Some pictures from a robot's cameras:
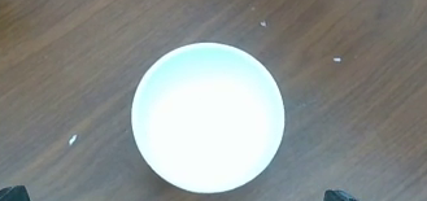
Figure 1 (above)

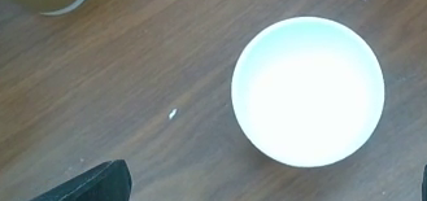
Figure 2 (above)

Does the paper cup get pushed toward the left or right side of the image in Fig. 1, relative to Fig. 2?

Left.

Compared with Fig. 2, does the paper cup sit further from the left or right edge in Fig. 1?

Right.

